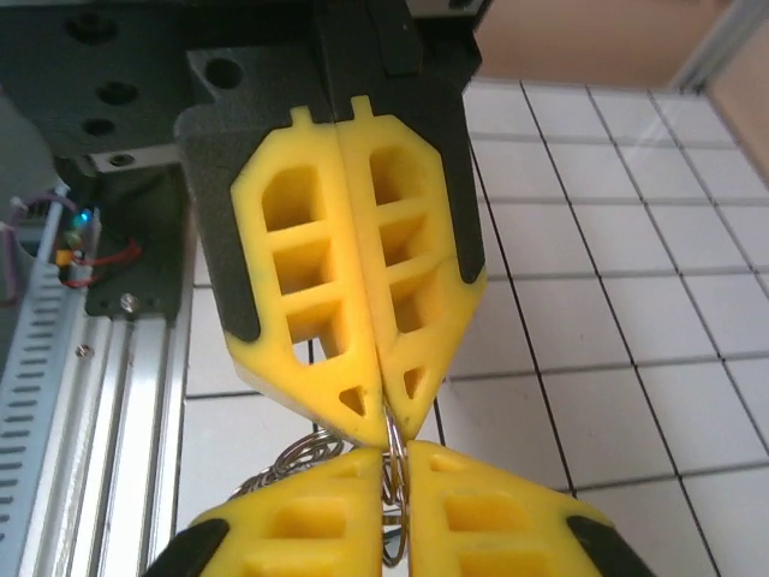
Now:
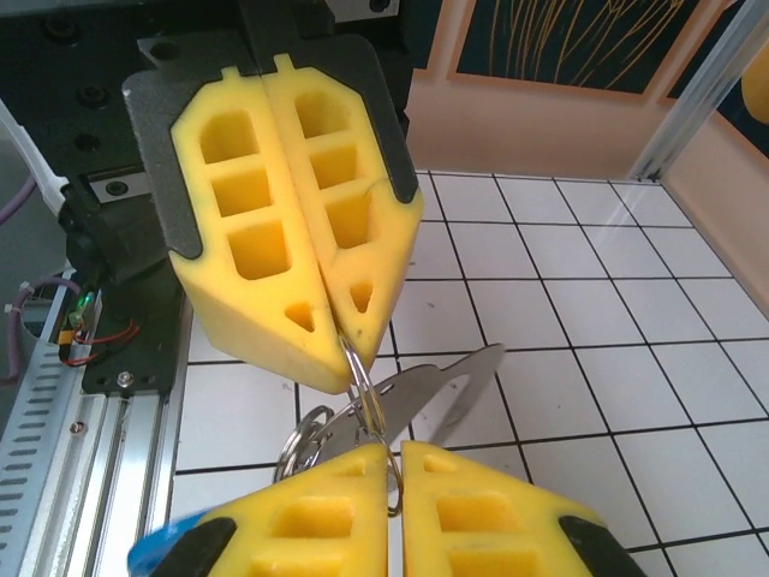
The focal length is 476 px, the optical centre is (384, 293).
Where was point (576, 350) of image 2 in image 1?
[602, 278]
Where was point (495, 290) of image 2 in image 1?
[520, 213]
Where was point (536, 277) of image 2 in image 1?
[564, 199]
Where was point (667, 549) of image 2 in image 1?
[684, 481]
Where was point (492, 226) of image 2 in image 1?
[518, 144]
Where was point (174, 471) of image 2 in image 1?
[185, 397]
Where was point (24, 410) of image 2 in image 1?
[27, 333]
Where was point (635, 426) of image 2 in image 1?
[660, 357]
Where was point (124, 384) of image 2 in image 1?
[128, 307]
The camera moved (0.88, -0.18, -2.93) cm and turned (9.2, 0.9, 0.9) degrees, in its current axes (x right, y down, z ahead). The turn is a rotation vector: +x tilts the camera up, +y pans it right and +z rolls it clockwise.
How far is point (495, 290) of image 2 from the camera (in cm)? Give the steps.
Match in image 1: (520, 213)
Lens distortion: small
Without the rotation = (520, 213) rotated by (-9.2, -0.9, -0.9) degrees = (509, 288)
Shift in x = 509 - 495 = 14 px
Pixels from centre = 509 - 384 = 125 px
Depth = (focal length · move right - pixels from centre · move ahead) / shift = (476 · 0.88 - 125 · (-2.93)) / 14 = (418.88 - (-366.25)) / 14 = 785.13 / 14 = 56.1 cm
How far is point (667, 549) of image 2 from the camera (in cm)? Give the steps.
Match in image 1: (684, 481)
Lens distortion: small
Without the rotation = (684, 481) rotated by (-9.2, -0.9, -0.9) degrees = (701, 568)
Shift in x = 701 - 667 = 34 px
Pixels from centre = 701 - 384 = 317 px
Depth = (focal length · move right - pixels from centre · move ahead) / shift = (476 · 0.88 - 317 · (-2.93)) / 34 = (418.88 - (-928.81)) / 34 = 1347.69 / 34 = 39.6 cm
